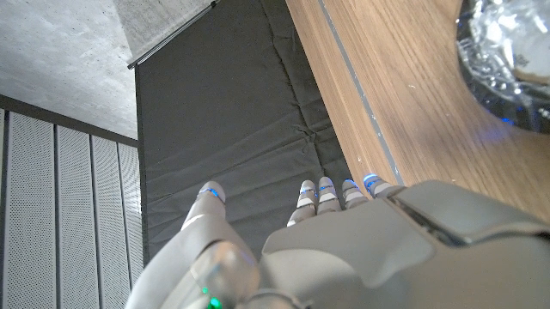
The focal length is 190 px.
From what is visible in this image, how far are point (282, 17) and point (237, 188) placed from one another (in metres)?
0.657

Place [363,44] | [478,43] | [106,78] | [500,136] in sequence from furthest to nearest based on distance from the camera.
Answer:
[106,78] → [363,44] → [500,136] → [478,43]

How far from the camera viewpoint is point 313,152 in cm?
64.5

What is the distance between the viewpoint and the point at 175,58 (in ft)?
3.106

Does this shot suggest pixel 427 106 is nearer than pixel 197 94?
Yes

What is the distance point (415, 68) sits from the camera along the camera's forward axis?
6.31 inches

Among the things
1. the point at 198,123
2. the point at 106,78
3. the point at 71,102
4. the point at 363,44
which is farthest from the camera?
the point at 71,102

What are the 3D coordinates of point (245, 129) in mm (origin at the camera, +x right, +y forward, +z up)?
(-120, 746, 126)

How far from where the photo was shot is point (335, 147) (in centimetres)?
62.3

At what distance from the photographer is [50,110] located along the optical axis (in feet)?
4.097

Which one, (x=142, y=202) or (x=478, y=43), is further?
(x=142, y=202)

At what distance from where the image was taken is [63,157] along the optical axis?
1243mm

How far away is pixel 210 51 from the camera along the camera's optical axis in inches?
34.51

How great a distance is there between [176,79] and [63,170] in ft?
3.360

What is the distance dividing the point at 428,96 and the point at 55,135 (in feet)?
6.256

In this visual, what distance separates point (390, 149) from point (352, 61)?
13.0 cm

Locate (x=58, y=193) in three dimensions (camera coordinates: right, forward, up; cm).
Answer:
(-133.3, 117.0, -16.7)

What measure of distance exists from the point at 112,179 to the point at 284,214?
1551 mm

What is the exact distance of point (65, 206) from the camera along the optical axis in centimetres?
118.0

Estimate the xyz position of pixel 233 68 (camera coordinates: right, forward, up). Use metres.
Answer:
(-0.182, 0.813, 0.377)

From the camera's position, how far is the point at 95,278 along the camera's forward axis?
1215 millimetres

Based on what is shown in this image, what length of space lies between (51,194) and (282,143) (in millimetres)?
1450

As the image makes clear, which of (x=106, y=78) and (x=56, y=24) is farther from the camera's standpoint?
(x=106, y=78)
